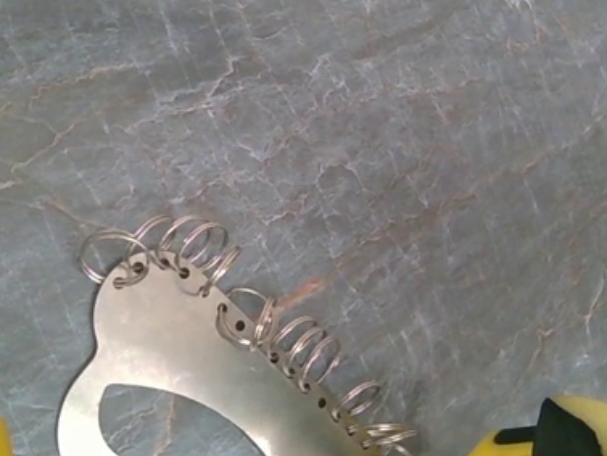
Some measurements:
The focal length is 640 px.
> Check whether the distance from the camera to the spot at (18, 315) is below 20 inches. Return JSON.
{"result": true}
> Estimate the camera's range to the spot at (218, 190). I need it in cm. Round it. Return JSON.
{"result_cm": 24}
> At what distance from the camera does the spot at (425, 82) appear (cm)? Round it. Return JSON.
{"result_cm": 32}
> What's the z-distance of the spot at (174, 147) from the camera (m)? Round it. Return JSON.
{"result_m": 0.23}
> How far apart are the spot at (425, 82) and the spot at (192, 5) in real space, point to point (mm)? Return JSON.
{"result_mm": 130}
